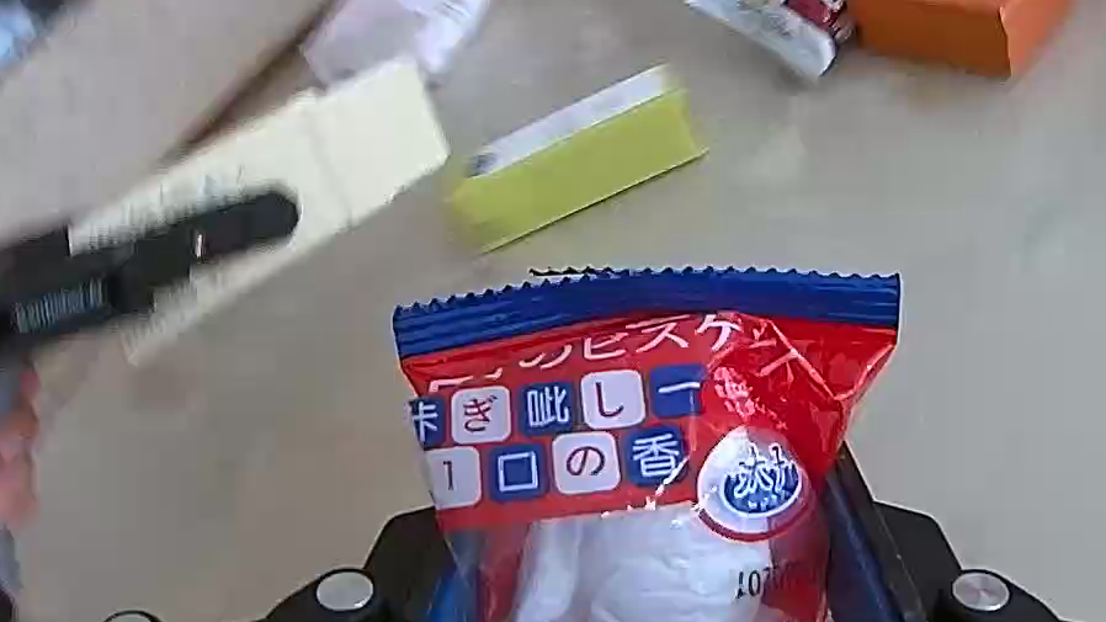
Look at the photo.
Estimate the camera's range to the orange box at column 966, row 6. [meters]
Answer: I'd estimate 0.238 m.
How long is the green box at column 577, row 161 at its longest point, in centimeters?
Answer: About 9.6 cm, I think.
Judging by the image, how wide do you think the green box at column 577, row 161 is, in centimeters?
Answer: 3.9 cm, roughly.
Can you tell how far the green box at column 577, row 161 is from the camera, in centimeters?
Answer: The camera is 27.4 cm from the green box at column 577, row 161.
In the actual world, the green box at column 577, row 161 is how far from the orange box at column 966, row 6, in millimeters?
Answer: roughly 151 mm
